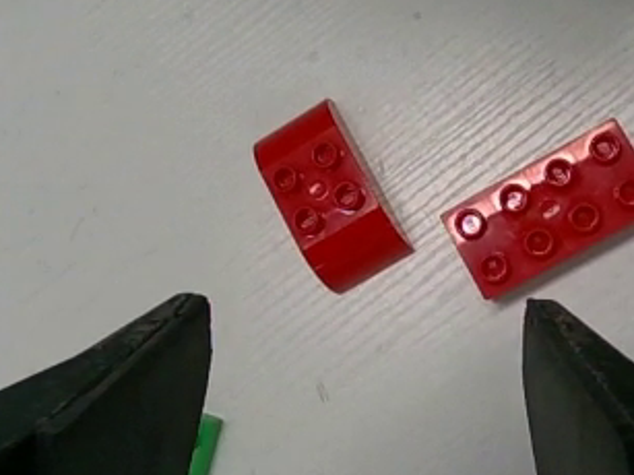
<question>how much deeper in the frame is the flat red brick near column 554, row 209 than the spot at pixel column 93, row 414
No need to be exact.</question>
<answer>Around 0.15m deeper.</answer>
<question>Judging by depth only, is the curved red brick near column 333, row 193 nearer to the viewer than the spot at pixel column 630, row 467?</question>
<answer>Nope</answer>
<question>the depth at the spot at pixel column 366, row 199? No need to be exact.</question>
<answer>Close to 0.27m.</answer>
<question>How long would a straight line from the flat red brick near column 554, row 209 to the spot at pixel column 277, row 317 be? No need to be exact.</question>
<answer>My estimate is 0.11m.</answer>
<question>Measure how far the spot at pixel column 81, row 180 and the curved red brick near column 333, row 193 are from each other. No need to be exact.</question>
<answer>Around 0.11m.</answer>
